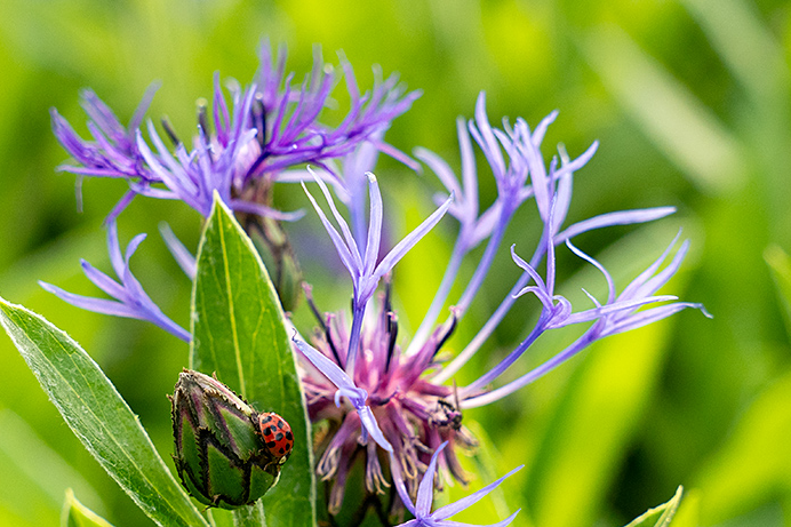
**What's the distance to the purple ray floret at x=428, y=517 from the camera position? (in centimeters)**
The camera is 17.2 centimeters from the purple ray floret at x=428, y=517.

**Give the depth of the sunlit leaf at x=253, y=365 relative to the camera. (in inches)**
Depth: 7.1 inches.

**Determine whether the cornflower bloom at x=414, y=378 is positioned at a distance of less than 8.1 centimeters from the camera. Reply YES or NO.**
NO

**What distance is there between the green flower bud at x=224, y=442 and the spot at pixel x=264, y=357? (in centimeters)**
Around 1.6 centimeters.

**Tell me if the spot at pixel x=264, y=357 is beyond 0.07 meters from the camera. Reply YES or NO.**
YES

